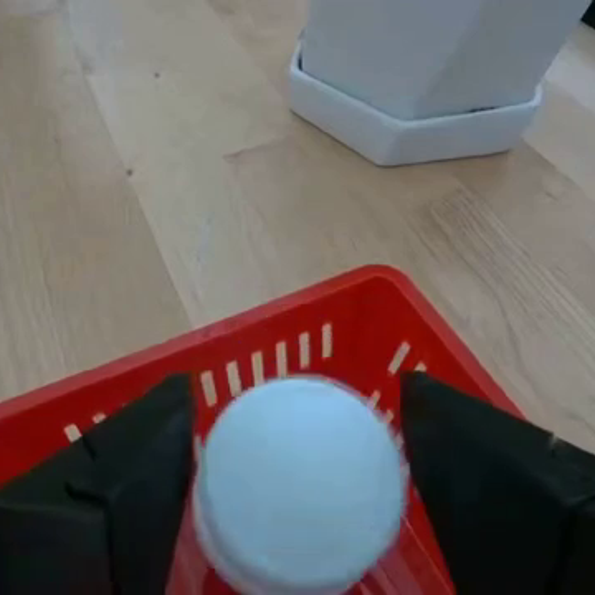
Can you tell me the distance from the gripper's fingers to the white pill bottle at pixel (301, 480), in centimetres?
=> 2.4 cm.
